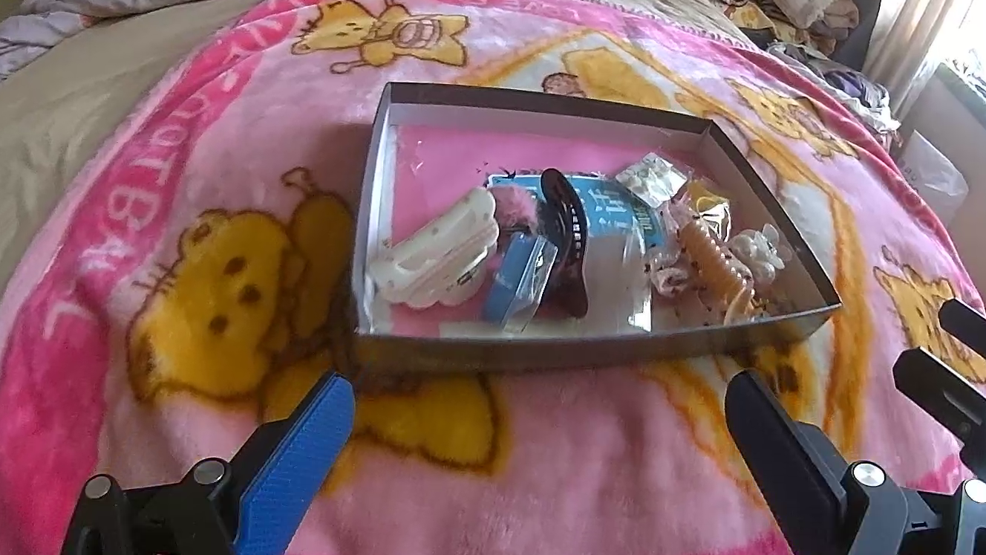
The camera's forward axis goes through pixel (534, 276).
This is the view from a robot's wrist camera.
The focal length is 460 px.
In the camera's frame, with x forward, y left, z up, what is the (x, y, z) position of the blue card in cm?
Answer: (32.5, -4.8, 3.1)
